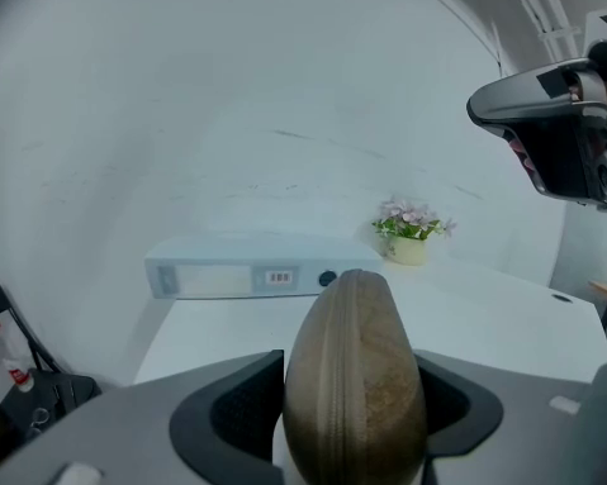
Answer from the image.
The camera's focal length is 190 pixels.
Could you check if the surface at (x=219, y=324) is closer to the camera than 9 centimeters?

No

